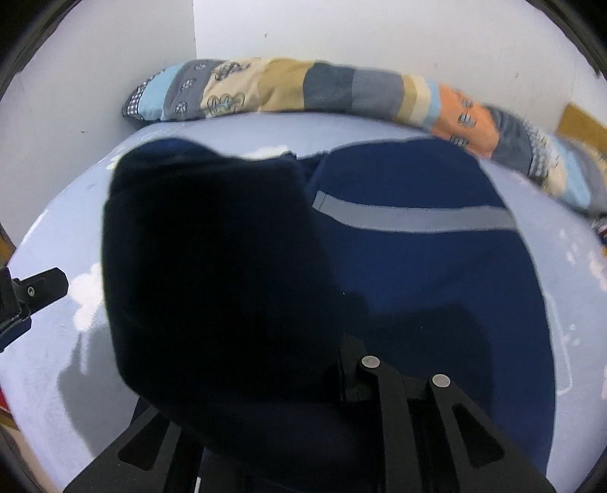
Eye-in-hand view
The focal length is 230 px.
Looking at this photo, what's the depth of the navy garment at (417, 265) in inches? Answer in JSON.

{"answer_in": 5.5}

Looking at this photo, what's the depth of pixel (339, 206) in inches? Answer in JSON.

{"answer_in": 6.7}

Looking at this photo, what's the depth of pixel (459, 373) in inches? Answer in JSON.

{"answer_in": 3.9}

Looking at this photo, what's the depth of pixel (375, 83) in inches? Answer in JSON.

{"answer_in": 14.4}

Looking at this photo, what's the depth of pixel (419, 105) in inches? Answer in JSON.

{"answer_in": 14.5}

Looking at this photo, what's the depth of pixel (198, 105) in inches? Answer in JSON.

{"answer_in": 17.4}

